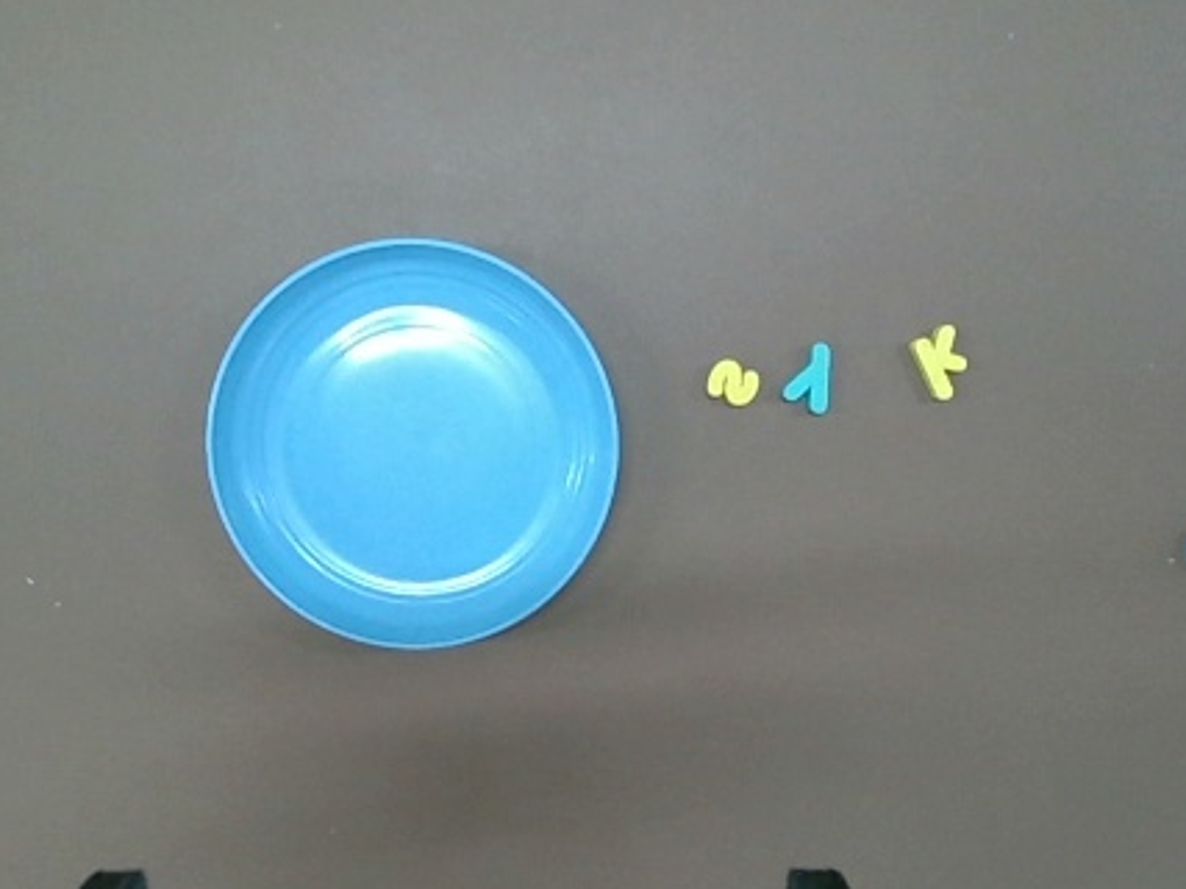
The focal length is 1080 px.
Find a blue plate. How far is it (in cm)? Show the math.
Pixel: (409, 440)
Endpoints: (268, 298), (556, 587)
Apparent size = √((556 - 268)² + (587 - 298)²) = 408 px
Actual size ≈ 19.6 cm
Distance = focal length × actual size / apparent size = 1080 × 19.6 / 408 = 51.9 cm
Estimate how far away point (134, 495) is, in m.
0.543
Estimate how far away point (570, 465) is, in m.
0.530
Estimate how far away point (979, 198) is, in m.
0.529
